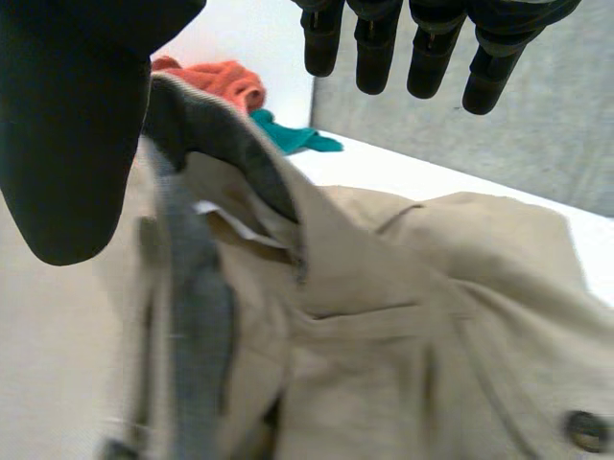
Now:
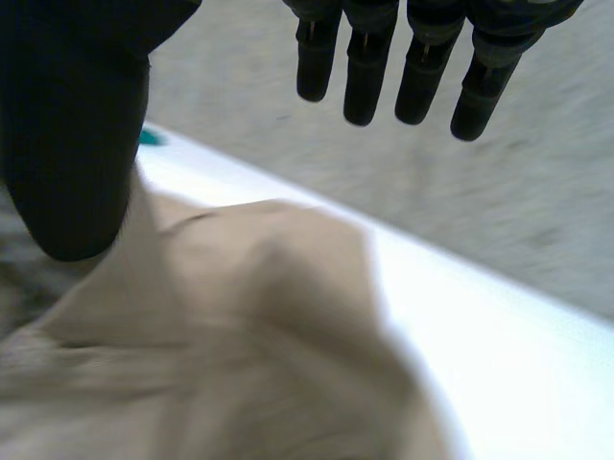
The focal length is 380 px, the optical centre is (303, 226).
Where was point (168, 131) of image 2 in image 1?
[341, 137]
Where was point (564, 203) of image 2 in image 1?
out of view
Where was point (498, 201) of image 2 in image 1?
out of view
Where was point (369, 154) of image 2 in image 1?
[557, 135]
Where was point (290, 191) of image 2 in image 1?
[465, 182]
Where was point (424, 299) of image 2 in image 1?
out of view
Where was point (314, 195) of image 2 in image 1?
[492, 184]
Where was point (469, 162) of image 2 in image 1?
out of view
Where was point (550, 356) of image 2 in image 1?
out of view
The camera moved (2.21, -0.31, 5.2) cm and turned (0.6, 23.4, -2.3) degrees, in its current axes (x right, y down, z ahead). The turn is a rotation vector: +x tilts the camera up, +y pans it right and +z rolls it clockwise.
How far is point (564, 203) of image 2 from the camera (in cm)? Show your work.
Match in image 1: out of view, so can't triangulate
Depth: about 46.0 cm
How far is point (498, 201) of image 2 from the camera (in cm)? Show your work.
Match in image 1: out of view, so can't triangulate
Depth: about 49.4 cm
